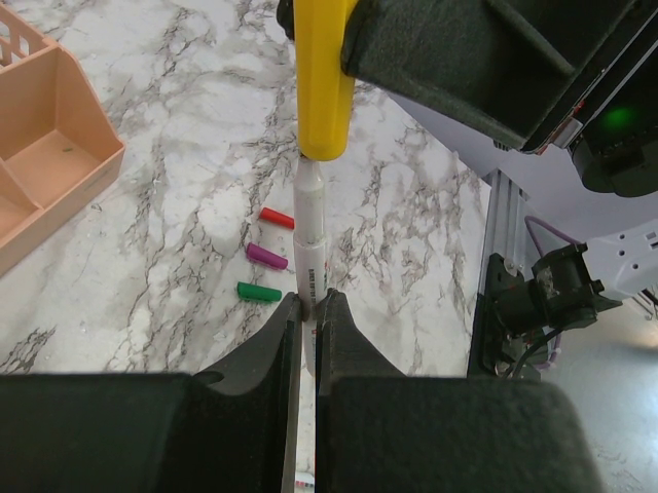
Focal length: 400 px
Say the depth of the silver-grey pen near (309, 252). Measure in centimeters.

Roughly 11cm from the viewpoint.

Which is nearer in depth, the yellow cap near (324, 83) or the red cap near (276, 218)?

I'd say the yellow cap.

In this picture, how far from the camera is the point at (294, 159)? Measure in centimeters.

Maybe 47cm.

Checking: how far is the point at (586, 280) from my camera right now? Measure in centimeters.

The camera is 44cm from the point at (586, 280).

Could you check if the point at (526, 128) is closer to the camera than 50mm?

no

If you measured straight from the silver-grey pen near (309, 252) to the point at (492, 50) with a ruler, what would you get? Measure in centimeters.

Estimated: 7cm.

